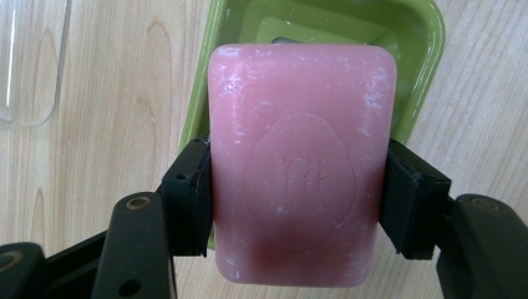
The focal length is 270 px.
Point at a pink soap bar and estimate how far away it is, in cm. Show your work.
Pixel: (301, 162)
Edge pixels: (212, 166), (384, 166)
Size in pixels = 384 - 212 = 172 px
Real size ≈ 4.8 cm
Depth = focal length * real size / size in pixels = 270 * 4.8 / 172 = 7.5 cm
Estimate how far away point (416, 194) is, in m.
0.067
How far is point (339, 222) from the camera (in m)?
0.076
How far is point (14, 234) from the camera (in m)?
0.182
